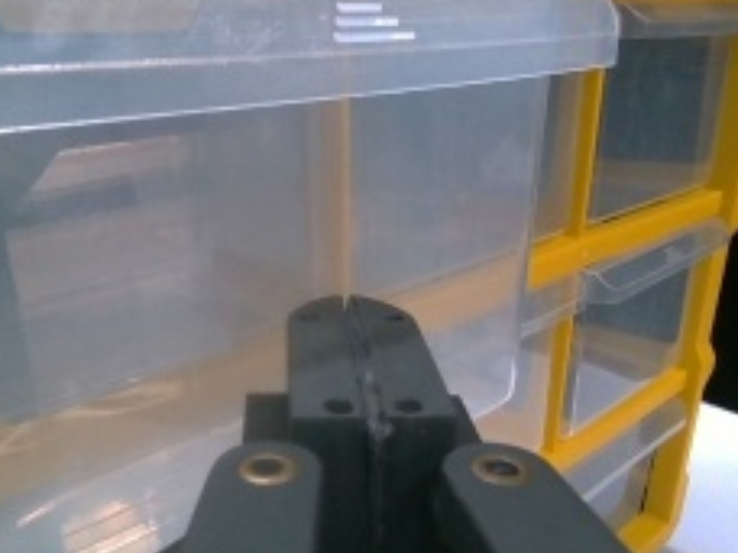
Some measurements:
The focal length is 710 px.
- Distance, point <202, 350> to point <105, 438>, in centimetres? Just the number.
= 2.3
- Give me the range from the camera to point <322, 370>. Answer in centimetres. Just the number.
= 9.7
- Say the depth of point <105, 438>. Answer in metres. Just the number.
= 0.106
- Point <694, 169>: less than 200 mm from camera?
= No.
